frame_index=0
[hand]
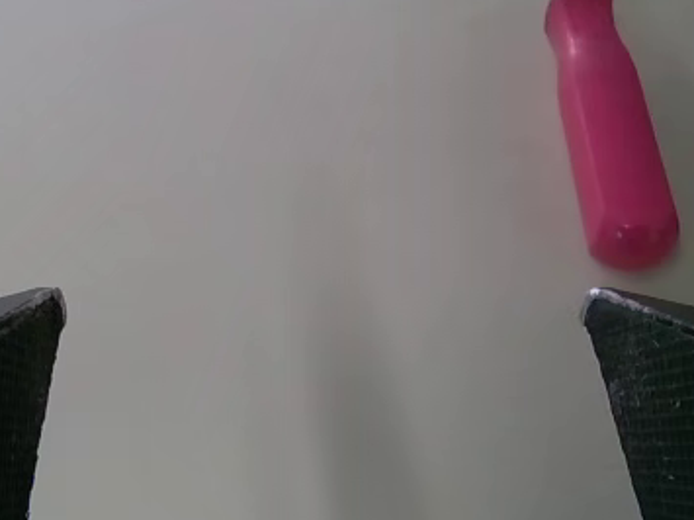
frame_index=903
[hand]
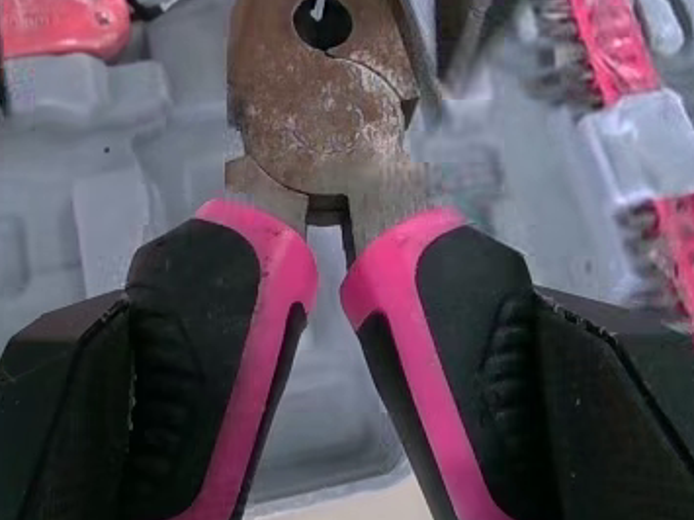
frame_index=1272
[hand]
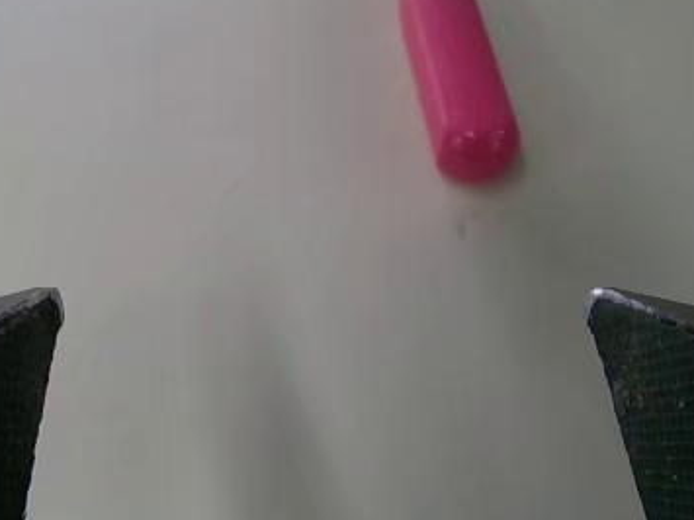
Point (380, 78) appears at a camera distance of twenty-one centimetres.
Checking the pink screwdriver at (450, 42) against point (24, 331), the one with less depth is point (24, 331).
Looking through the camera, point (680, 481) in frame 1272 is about nine centimetres away.
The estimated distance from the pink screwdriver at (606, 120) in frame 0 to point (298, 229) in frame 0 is eight centimetres.
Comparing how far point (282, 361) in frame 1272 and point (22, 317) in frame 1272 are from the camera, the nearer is point (22, 317) in frame 1272.
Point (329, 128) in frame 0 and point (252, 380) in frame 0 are eight centimetres apart.
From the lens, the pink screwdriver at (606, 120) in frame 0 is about twenty centimetres away.
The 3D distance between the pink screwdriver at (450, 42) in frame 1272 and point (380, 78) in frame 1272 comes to two centimetres.
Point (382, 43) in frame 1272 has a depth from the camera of twenty-one centimetres.
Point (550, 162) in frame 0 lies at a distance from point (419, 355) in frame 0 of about six centimetres.
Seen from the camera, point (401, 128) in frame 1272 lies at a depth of twenty centimetres.
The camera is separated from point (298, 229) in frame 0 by twenty-one centimetres.
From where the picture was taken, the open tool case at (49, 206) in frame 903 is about twenty-one centimetres away.
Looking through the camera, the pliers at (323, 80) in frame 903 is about ten centimetres away.
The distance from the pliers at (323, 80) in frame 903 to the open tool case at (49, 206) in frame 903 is thirteen centimetres.
